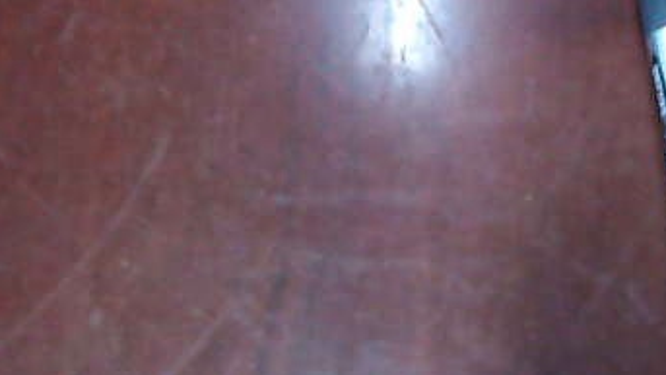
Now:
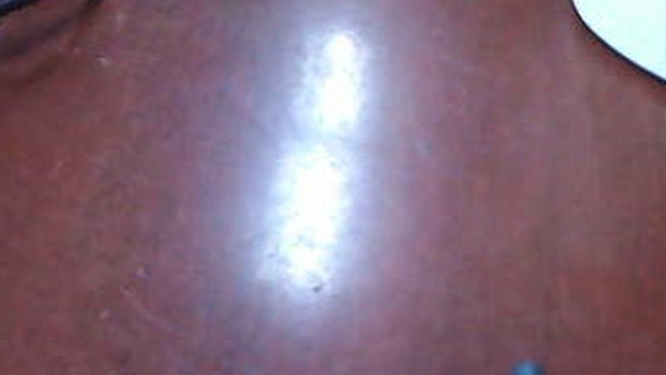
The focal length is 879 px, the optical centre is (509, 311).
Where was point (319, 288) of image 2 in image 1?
out of view
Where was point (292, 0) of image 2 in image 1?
out of view
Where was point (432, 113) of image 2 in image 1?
out of view
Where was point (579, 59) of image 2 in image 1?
out of view
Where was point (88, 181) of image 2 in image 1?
out of view
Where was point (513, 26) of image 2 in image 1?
out of view
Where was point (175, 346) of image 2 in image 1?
out of view
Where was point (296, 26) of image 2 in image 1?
out of view
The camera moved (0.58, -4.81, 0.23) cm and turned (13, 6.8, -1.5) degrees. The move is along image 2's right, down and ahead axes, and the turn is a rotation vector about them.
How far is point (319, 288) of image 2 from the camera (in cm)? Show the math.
In image 1: out of view, so can't triangulate
Depth ≈ 23.3 cm
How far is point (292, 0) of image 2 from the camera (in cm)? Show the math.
In image 1: out of view, so can't triangulate
Depth ≈ 28.0 cm
